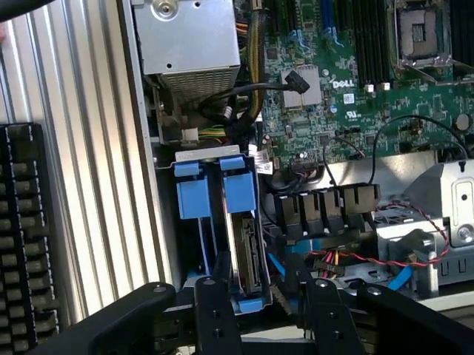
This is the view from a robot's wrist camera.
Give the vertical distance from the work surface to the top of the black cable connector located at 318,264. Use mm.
roughly 110 millimetres
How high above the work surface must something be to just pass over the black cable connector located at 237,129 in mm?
roughly 90 millimetres
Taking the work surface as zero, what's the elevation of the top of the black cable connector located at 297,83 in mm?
roughly 89 millimetres
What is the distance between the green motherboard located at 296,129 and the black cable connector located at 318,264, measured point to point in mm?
roughly 160 millimetres
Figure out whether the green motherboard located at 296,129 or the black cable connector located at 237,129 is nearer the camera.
the black cable connector
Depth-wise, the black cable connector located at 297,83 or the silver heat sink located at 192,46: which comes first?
the silver heat sink
